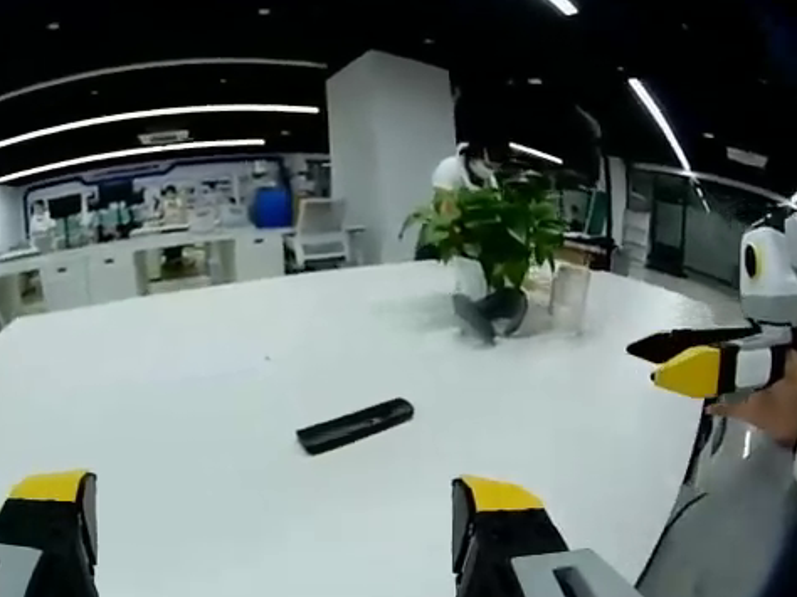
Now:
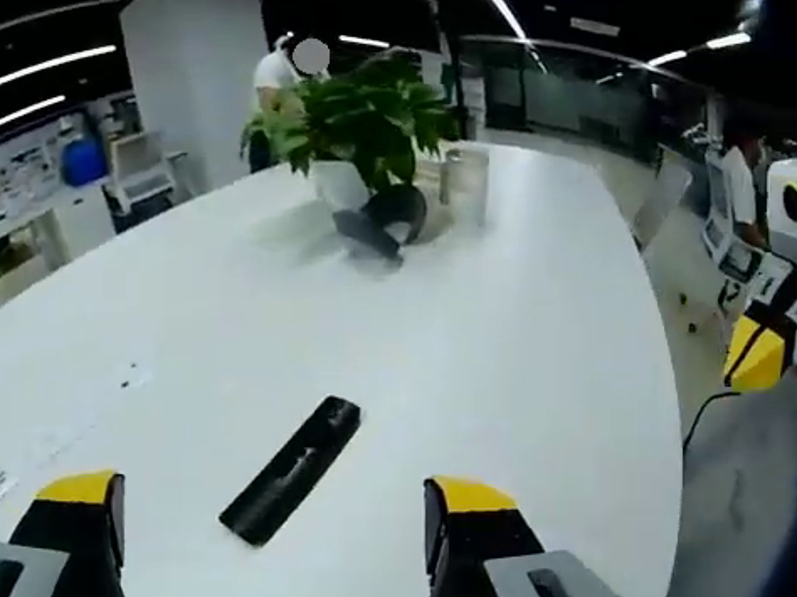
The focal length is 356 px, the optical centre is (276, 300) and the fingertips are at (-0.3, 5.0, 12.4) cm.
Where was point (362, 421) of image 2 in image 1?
[413, 418]
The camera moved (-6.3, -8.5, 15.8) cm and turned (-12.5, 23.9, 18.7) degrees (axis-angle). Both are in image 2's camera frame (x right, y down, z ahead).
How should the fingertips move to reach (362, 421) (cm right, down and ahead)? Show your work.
Match in image 1: (413, 418)
Lens distortion: large, but it has little effect on this depth
With the camera's turn undone = (413, 418) rotated by (12.5, -23.9, -18.7) degrees = (273, 310)
Disparity in y = 310 - 421 = -111 px
Pixels from centre = 310 - 300 = 10 px
Depth = (focal length × move down - pixels from centre × move ahead) / disparity = (356 × (-8.5) - 10 × 15.8) / (-111) = (-3026 - 158) / (-111) = -3184 / (-111) = 28.7 cm
Right of the camera ≈ 7.3 cm
Down from the camera ≈ 10.3 cm
From the fingertips = (right, down, depth) - fingertips = (7.3, 10.3, 28.7) - (-0.3, 5.0, 12.4) = (7.6, 5.3, 16.3) cm
If I closed now, would that point be between the fingertips? no
